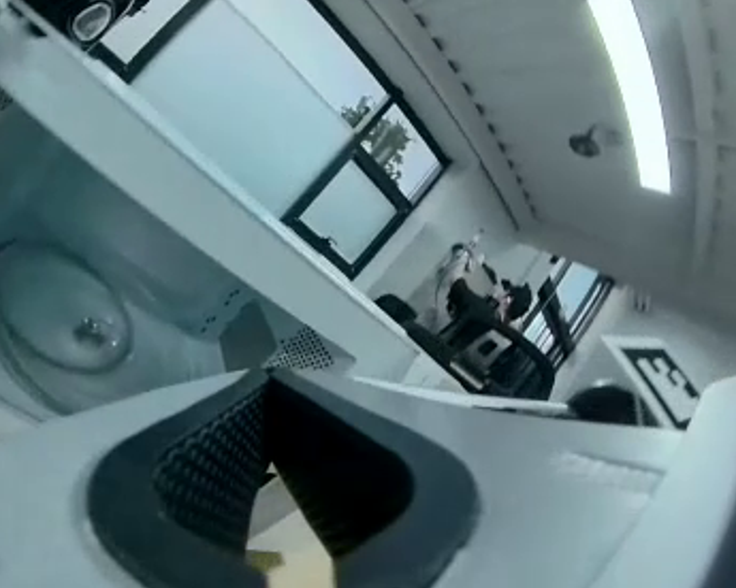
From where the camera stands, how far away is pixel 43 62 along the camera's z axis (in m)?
0.061

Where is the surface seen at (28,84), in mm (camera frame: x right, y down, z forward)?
(-130, -79, 61)

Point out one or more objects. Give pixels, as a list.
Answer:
- round glass turntable plate [54,305]

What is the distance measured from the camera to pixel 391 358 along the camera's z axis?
0.844 feet

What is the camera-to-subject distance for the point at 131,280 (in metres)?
0.318

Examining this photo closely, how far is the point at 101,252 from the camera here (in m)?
0.289

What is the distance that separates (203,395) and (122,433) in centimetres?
2.7

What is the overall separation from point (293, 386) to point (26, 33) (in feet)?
0.568

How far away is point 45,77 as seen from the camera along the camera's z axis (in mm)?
65

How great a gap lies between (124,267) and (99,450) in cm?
34.9

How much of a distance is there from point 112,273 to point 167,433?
0.346 m

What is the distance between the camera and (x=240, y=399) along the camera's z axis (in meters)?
0.089

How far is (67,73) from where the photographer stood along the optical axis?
6.9cm

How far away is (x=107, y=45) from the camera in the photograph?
120.4 cm

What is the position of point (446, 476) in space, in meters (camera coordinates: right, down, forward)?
(0.018, 0.038, 0.068)
